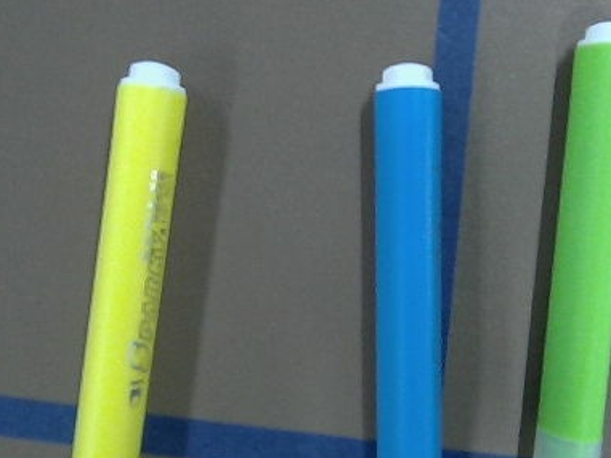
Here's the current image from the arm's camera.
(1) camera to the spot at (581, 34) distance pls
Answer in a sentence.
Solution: Its depth is about 18 centimetres.
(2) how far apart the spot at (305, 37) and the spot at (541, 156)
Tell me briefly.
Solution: Around 7 centimetres, point to point.
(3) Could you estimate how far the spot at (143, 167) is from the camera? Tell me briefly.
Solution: About 17 centimetres.
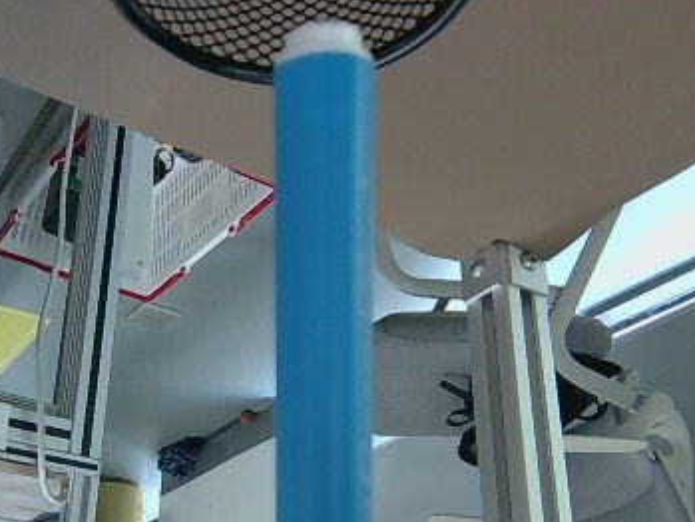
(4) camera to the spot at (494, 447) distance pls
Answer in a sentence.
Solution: Its depth is about 47 centimetres.
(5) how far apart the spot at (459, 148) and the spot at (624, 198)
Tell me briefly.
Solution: Around 10 centimetres, point to point.
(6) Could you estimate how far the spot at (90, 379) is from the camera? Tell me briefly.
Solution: About 103 centimetres.
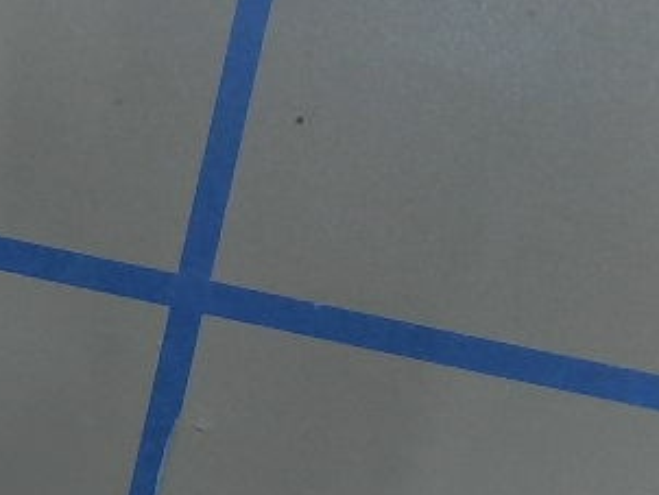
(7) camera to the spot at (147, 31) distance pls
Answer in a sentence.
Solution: Its depth is about 30 centimetres.
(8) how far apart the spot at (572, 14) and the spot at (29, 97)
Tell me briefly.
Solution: Around 16 centimetres, point to point.
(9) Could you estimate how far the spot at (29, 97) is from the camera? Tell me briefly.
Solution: About 30 centimetres.
